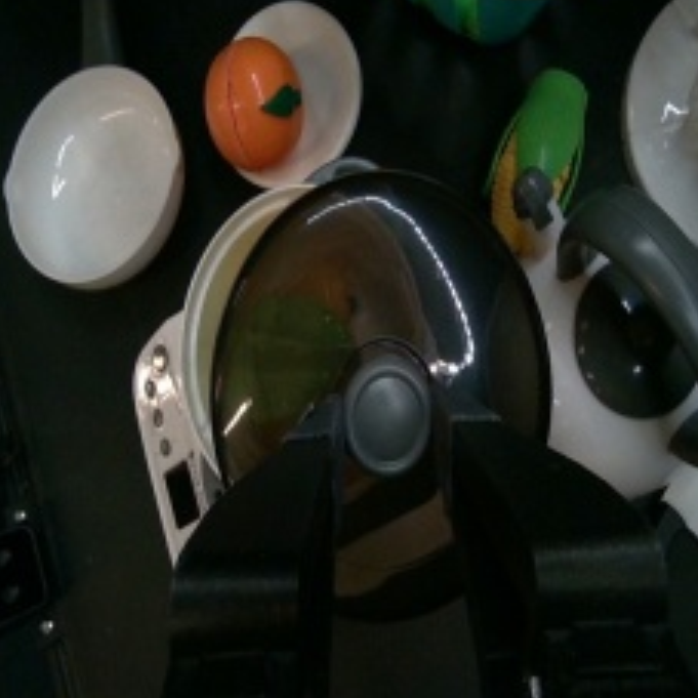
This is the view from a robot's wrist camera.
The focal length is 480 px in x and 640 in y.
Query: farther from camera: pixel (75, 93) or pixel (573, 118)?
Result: Pixel (75, 93).
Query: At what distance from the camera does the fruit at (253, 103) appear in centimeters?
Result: 25.8 cm.
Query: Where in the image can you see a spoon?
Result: This photo doesn't show any spoon.
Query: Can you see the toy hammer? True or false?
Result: False.
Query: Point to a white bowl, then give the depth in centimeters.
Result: (93, 173), 33.0 cm
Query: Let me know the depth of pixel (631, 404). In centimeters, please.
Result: 20.4 cm.
